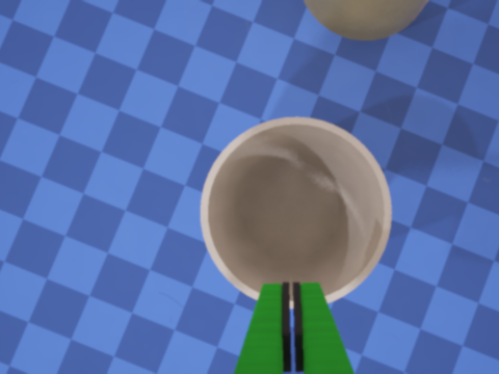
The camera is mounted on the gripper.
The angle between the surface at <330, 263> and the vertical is 6 degrees.
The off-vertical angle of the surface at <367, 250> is 1 degree.
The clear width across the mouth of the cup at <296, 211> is 7 centimeters.
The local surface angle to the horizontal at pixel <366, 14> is 90 degrees.
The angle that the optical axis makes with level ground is 85 degrees.
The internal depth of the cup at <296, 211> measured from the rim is 7 centimeters.
